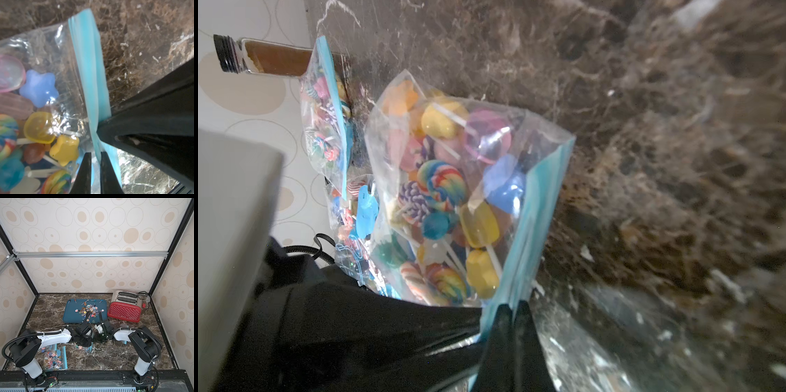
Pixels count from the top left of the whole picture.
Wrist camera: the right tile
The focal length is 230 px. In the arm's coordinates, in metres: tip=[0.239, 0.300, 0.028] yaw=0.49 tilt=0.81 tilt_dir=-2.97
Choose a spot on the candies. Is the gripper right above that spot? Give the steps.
Candies: pixel (440, 184)
Spot straight below the gripper: (542, 292)
Gap right in the image ≈ -0.052 m
Gap up in the image ≈ 0.041 m
Image right, in the arm's axes = (cos(yaw), sin(yaw)) = (cos(0.49), sin(0.49)) = (0.882, 0.471)
Image up, in the arm's axes = (-sin(yaw), cos(yaw)) = (-0.471, 0.882)
Move = gap right × image right + gap up × image up = -0.052 × (0.882, 0.471) + 0.041 × (-0.471, 0.882) = (-0.065, 0.012) m
Target = tip + move = (0.239, 0.300) + (-0.065, 0.012) = (0.174, 0.312) m
Distance to move = √((-0.065)² + 0.012²) = 0.066 m
Lined up (within 0.02 m)? 0.066 ≥ 0.02, so no
